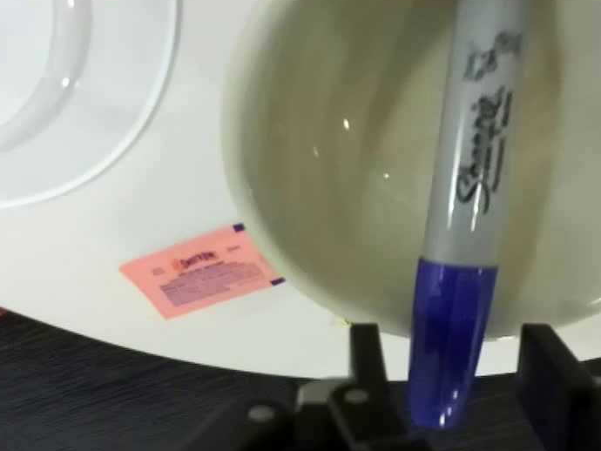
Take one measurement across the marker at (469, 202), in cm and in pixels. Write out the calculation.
Physical size ≈ 2.0 cm
Edge pixels: (430, 196), (502, 207)
Apparent size = √((502 − 430)² + (207 − 196)²) = 73 px
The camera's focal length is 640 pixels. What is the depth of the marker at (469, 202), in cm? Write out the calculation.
Depth = focal length × physical size ÷ apparent size = 640 × 2.0 ÷ 73 = 17.5 cm
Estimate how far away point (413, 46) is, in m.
0.196
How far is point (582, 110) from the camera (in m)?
0.202
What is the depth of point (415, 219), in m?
0.232
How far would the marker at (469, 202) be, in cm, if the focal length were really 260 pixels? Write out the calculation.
Depth = focal length × physical size ÷ apparent size = 260 × 2.0 ÷ 73 = 7.1 cm
